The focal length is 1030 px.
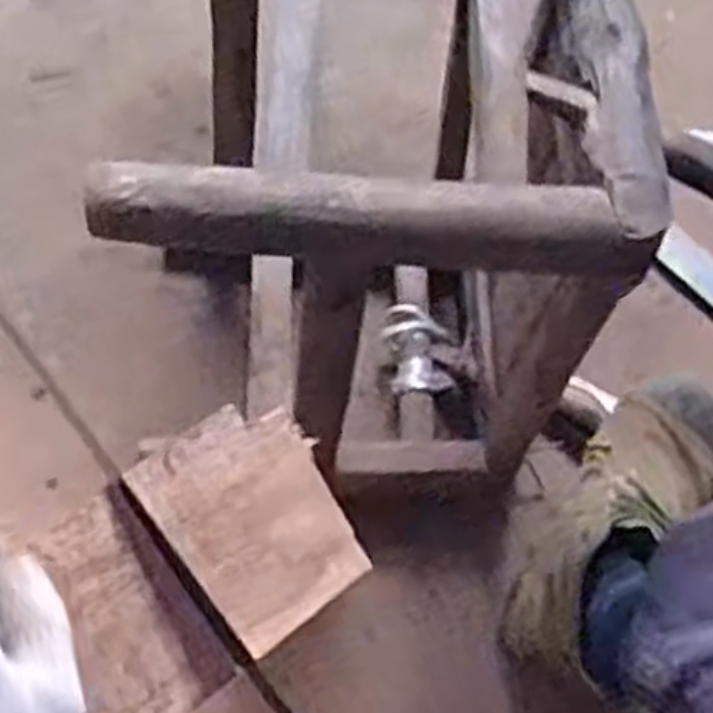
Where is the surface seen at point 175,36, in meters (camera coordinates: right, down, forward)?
(-0.190, -0.337, 1.073)

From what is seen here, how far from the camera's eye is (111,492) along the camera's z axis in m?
0.474

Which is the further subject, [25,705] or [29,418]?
[29,418]

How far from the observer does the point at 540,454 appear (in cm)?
91.6

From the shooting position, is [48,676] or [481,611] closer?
[48,676]

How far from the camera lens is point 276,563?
19.66 inches

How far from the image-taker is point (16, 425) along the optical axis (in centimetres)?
85.4

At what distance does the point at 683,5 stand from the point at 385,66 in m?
0.392

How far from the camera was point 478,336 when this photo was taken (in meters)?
0.864

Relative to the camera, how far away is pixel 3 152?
3.271 ft

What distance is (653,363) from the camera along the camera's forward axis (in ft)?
2.970

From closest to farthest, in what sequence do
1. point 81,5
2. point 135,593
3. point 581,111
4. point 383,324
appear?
point 135,593 < point 581,111 < point 383,324 < point 81,5

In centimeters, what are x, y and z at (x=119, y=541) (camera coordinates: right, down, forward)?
(-10.9, 8.5, 47.2)

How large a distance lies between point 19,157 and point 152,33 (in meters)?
0.199

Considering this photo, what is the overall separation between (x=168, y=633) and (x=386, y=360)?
1.513ft

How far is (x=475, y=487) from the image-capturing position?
32.66 inches

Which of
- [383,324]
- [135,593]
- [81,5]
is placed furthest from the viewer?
[81,5]

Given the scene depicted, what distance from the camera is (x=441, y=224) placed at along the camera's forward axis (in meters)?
0.559

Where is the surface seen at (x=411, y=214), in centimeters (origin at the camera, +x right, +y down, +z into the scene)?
(2.9, -7.6, 55.2)

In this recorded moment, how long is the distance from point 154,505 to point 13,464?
395mm

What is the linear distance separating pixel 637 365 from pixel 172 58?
56.6 cm

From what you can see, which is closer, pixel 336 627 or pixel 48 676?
pixel 48 676

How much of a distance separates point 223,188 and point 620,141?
227 mm
